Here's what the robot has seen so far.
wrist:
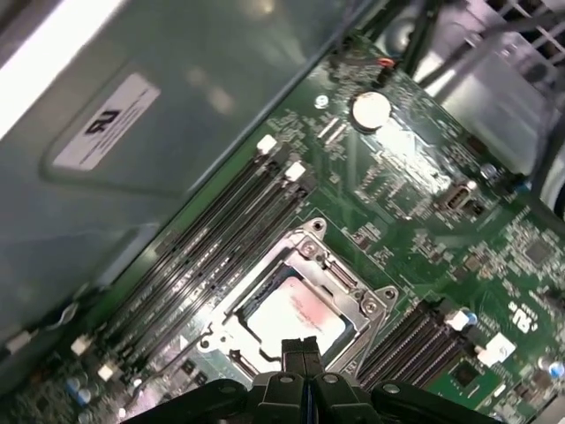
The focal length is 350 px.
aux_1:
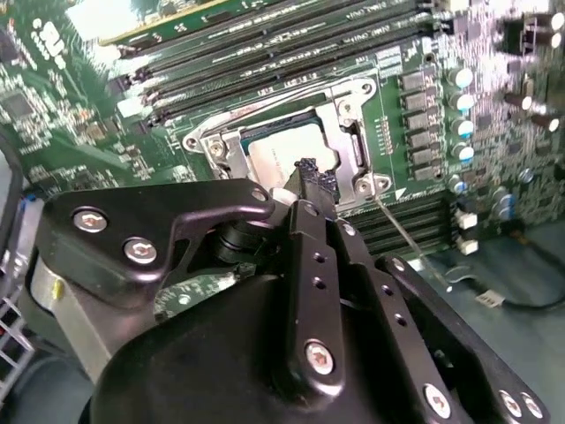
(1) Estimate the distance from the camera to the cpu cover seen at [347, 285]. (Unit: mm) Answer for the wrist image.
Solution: Somewhere near 193 millimetres.
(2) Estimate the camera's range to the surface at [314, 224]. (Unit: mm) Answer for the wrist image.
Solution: About 198 millimetres from the camera.
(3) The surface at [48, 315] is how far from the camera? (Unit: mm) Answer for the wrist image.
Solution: I'd estimate 170 millimetres.
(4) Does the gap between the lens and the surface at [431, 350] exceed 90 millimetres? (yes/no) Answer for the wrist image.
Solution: Yes.
